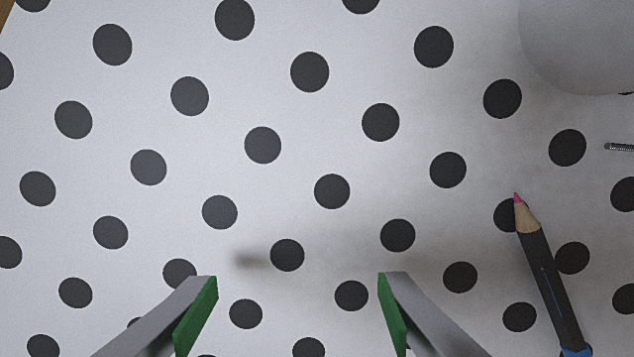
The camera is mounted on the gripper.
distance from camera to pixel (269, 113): 12.2 centimetres
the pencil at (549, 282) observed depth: 12.4 centimetres
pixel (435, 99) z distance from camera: 12.1 centimetres
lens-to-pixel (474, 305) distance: 13.7 centimetres
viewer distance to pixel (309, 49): 11.7 centimetres
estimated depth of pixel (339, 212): 12.9 centimetres
